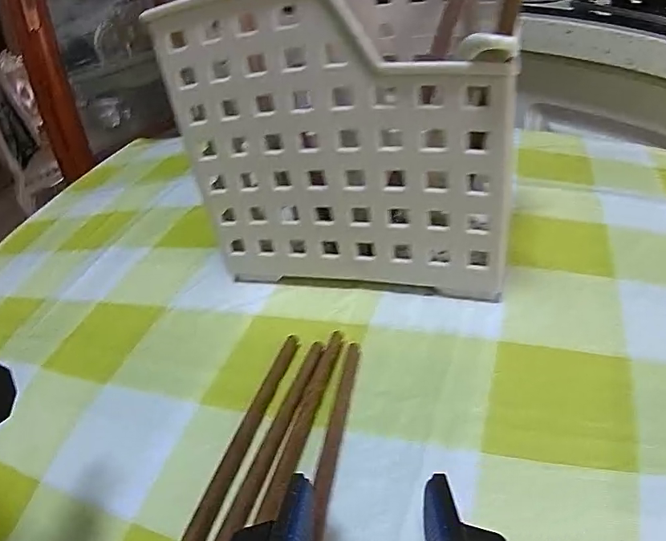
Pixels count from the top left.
closer to camera: the spot at pixel x=126, y=526 or the spot at pixel x=543, y=240? Format: JSON -> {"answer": "spot at pixel x=126, y=526"}
Need to know if the spot at pixel x=390, y=22 is further from the camera than the spot at pixel x=449, y=102. Format: JSON -> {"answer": true}
Is the spot at pixel x=590, y=47 out past 22 cm from the camera? Format: JSON -> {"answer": true}
Find the depth of the spot at pixel x=600, y=46. In centimeters, please. Format: JSON -> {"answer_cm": 41.1}
